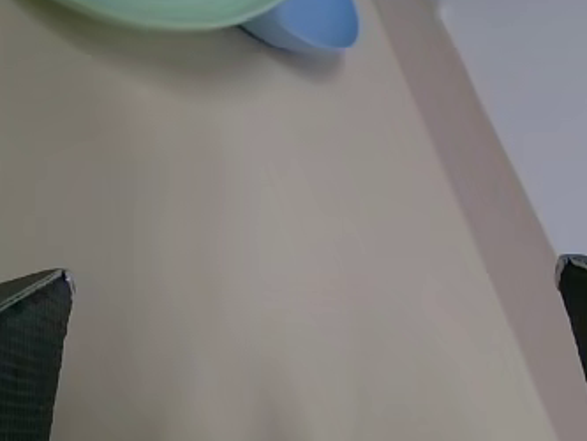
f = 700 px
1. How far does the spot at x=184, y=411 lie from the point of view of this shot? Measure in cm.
around 21 cm
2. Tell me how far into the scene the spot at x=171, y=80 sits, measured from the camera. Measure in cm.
around 29 cm
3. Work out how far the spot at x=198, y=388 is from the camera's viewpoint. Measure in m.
around 0.22 m
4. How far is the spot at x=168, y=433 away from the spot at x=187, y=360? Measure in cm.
around 3 cm
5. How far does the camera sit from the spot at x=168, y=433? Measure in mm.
around 202 mm
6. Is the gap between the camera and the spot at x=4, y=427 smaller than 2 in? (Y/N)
N
